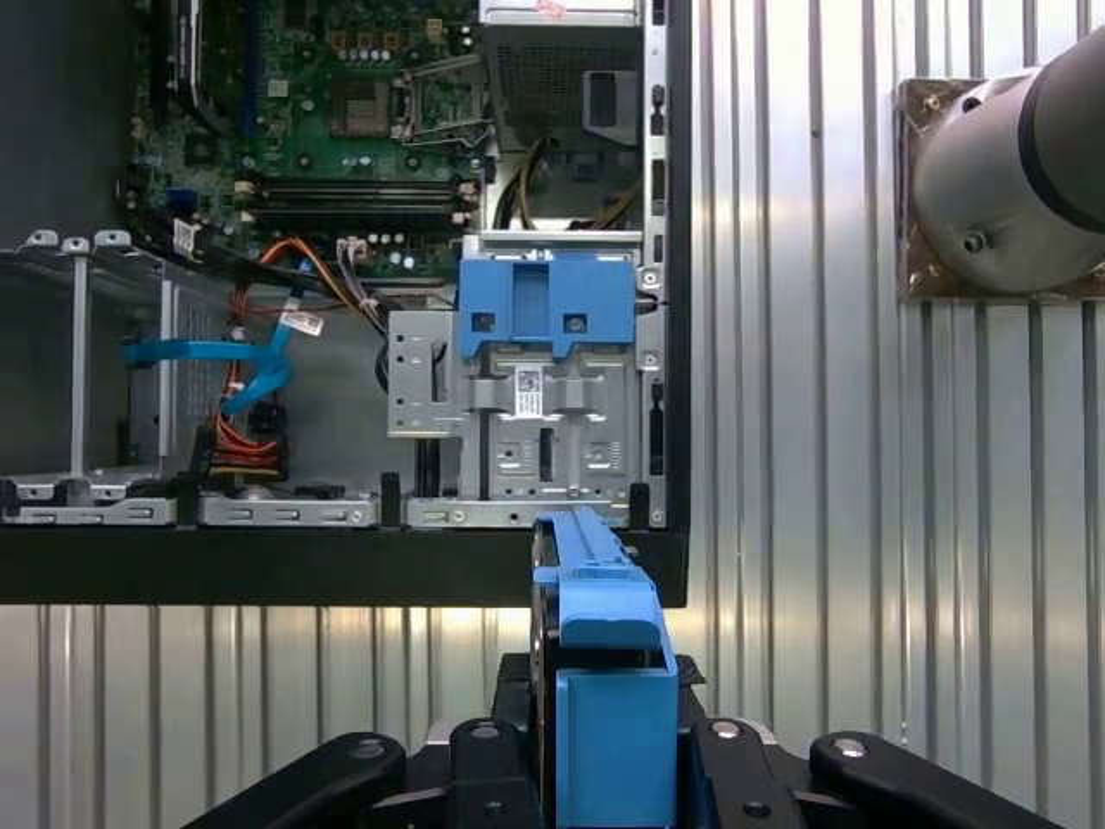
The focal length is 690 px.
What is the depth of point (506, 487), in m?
0.327
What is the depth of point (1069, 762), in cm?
49.5
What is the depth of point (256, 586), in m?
0.314
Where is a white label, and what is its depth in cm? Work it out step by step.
Pixel: (527, 375)
Opposite edges: (529, 365), (529, 418)
Apparent size = 418 - 365 = 53 px
Real size: about 2.5 cm
Distance = focal length * real size / apparent size = 690 * 2.5 / 53 = 32.5 cm
